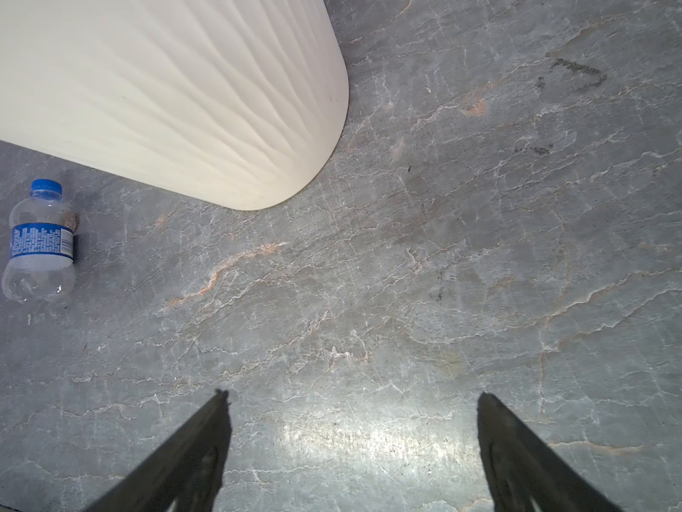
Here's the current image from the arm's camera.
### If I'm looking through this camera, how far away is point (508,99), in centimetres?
24.3 cm.

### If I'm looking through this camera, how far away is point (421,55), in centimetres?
27.6 cm.

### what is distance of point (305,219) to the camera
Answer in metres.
0.301 m.

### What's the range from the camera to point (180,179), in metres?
0.219 m.

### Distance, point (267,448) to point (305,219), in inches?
8.4 in.

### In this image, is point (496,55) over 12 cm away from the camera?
Yes.

